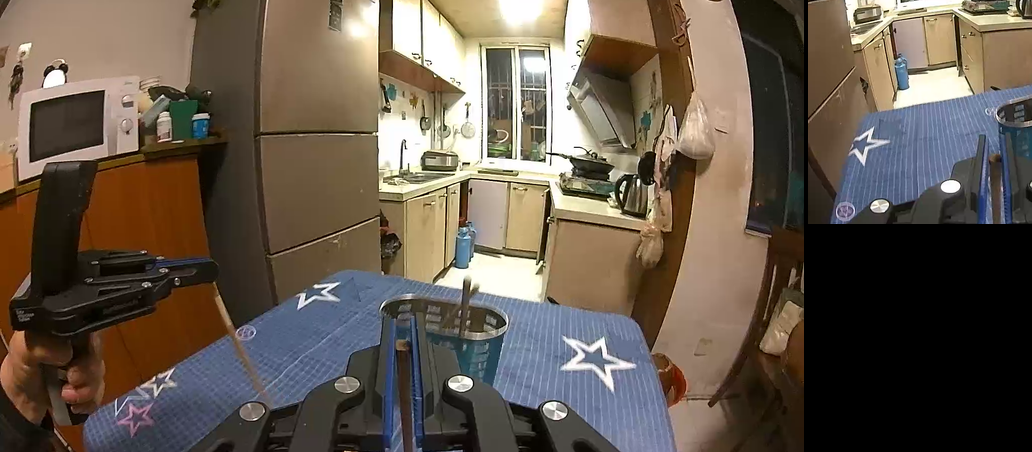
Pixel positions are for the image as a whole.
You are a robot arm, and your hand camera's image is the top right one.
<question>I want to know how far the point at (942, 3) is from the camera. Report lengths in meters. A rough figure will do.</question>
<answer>approx. 3.06m</answer>
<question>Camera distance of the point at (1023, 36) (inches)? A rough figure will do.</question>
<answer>approx. 55in</answer>
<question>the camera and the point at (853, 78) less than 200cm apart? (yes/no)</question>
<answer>yes</answer>
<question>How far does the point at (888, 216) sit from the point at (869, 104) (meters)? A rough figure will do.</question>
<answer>approx. 1.63m</answer>
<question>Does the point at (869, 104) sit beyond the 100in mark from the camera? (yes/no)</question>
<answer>no</answer>
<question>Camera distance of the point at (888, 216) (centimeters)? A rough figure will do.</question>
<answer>approx. 7cm</answer>
